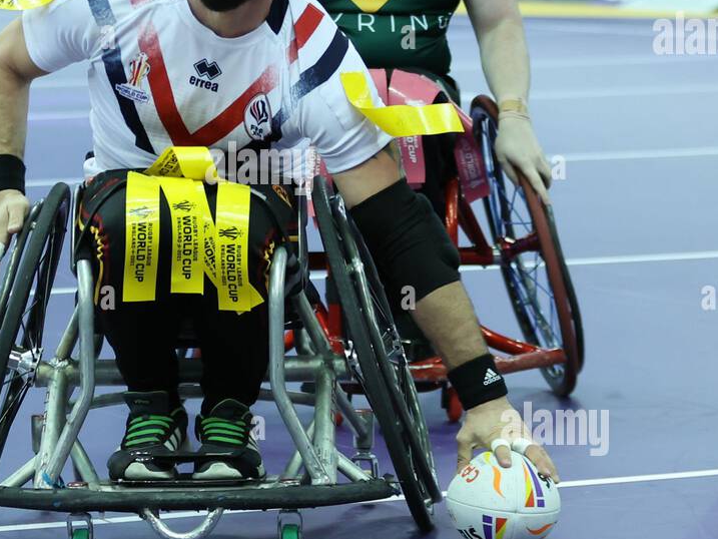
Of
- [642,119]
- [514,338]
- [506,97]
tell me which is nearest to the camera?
[506,97]

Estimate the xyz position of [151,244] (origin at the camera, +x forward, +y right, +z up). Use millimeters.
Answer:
(7625, -401, 47)

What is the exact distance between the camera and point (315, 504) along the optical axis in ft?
24.7

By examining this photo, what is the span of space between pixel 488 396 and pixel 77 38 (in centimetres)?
115

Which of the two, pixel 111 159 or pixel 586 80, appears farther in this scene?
pixel 586 80

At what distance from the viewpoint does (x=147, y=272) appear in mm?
7669

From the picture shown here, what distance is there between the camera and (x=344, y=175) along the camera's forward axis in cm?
824

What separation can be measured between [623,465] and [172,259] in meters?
1.89

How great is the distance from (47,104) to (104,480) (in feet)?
54.3

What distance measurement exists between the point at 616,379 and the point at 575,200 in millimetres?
6010

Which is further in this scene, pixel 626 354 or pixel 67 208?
pixel 626 354

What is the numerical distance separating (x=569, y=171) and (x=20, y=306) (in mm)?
11336

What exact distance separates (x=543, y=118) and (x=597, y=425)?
40.5 feet

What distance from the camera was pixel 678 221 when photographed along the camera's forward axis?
15.8 m

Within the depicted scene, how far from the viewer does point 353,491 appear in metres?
7.56

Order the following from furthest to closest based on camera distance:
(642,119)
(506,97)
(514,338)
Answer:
(642,119), (514,338), (506,97)

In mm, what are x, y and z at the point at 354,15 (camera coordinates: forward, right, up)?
(10518, -11, 678)

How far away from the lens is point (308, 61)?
8.23m

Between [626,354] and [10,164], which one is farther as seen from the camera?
[626,354]

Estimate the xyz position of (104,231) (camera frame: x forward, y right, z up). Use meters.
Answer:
(7.70, -0.50, 0.07)

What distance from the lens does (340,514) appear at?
851 cm

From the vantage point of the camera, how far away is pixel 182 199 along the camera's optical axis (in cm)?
771

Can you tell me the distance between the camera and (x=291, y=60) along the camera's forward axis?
8252mm
